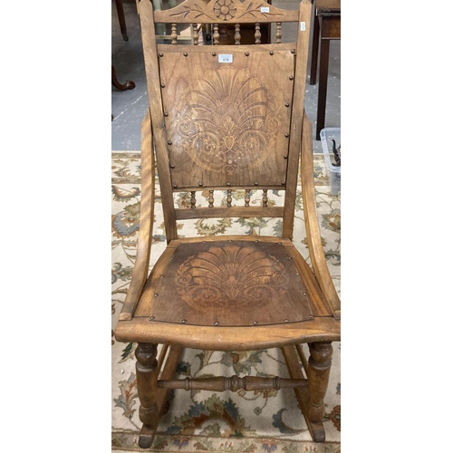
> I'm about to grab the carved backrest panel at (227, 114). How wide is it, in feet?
1 ft
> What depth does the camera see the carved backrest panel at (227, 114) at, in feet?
5 ft
